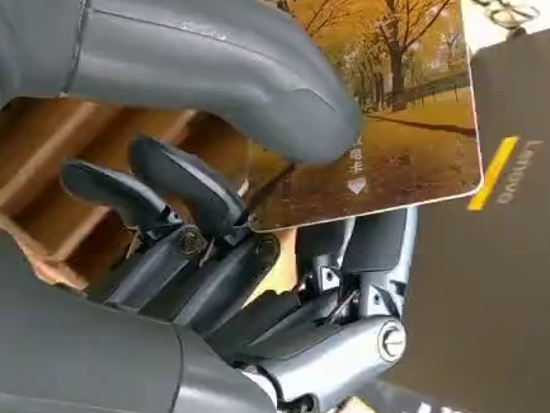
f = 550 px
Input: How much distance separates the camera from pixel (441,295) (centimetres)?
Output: approximately 36.4 centimetres
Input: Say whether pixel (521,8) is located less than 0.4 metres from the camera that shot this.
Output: no
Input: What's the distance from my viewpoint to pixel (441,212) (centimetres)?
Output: approximately 42.3 centimetres
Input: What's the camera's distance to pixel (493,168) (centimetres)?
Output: approximately 40.9 centimetres
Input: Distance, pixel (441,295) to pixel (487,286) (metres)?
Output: approximately 0.035 metres
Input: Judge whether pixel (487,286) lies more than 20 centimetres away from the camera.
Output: yes
